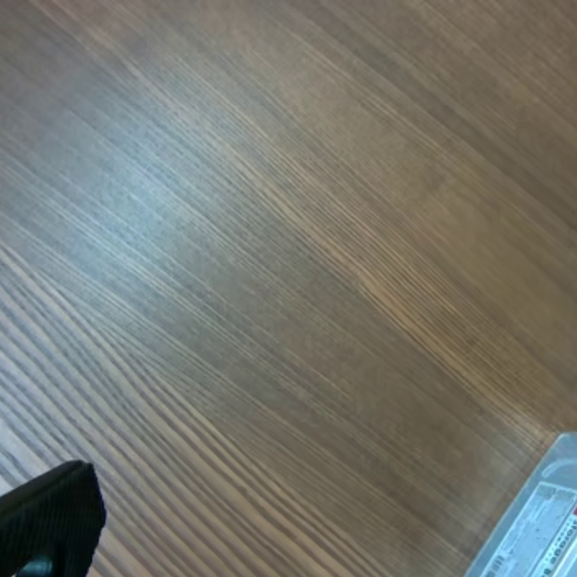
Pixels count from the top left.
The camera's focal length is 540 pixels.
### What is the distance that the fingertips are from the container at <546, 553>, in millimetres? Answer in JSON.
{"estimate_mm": 223}

